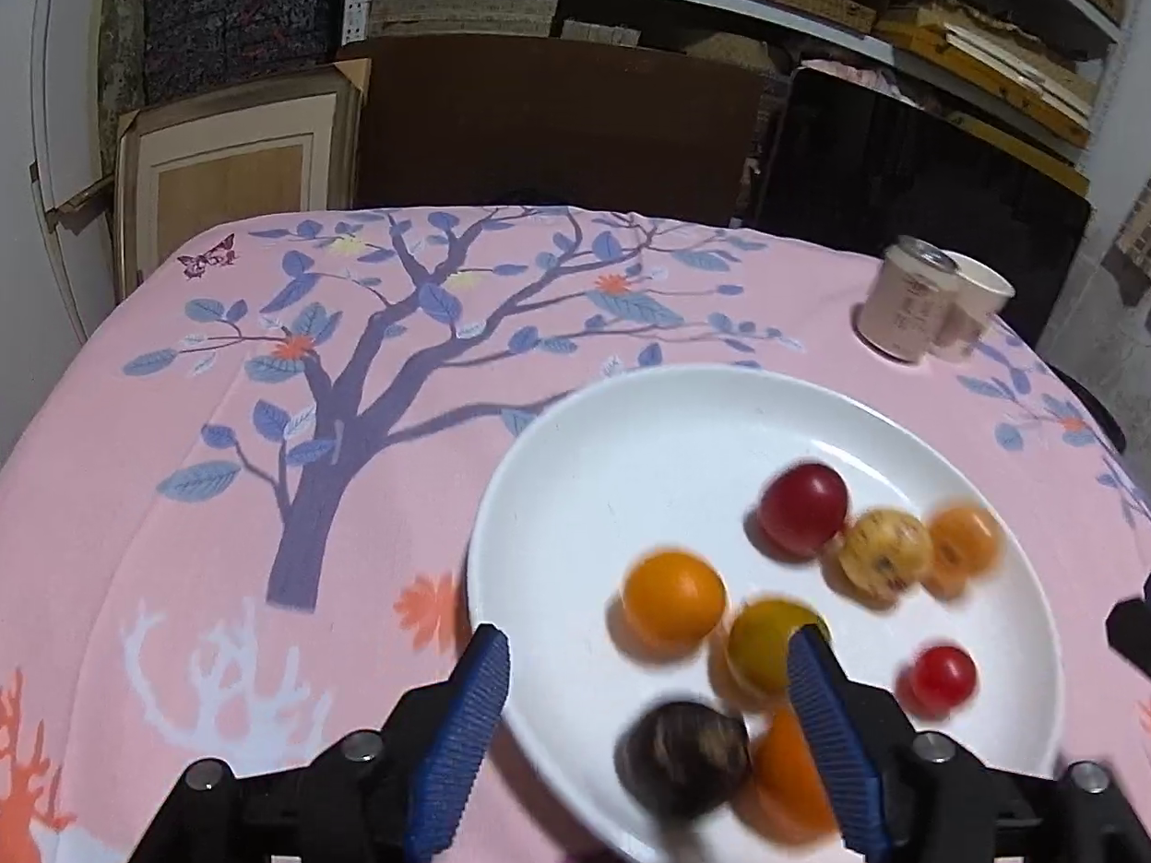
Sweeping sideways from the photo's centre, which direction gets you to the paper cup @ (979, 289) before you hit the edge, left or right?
Right.
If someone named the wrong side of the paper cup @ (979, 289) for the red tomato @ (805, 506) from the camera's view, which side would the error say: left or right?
Right.
